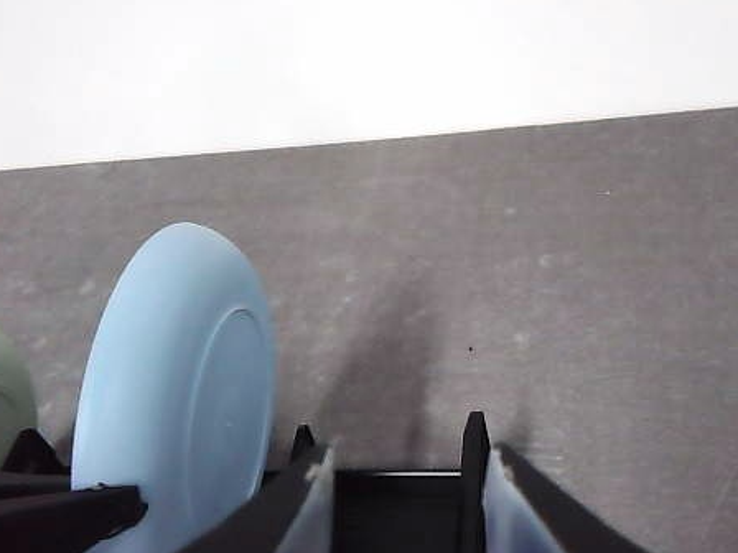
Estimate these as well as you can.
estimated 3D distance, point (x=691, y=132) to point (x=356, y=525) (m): 0.475
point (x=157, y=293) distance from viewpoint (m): 0.334
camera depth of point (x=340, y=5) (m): 0.706
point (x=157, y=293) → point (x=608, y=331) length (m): 0.345
